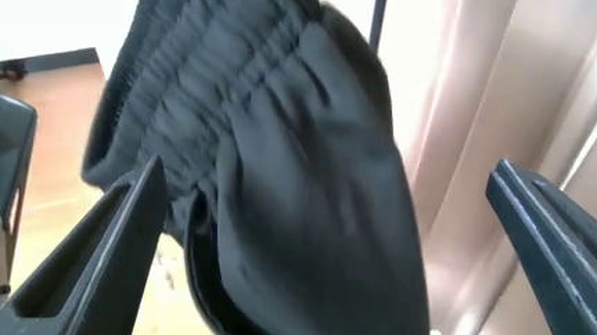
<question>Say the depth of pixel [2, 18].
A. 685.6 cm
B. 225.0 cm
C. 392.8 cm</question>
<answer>B</answer>
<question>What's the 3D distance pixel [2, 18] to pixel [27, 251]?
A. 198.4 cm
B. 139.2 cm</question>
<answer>B</answer>
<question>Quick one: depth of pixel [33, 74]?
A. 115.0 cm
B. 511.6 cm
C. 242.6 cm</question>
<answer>C</answer>
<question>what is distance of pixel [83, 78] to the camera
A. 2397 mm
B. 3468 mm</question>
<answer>A</answer>
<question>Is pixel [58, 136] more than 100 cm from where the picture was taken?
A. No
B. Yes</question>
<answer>B</answer>
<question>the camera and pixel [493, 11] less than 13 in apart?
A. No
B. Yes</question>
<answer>A</answer>
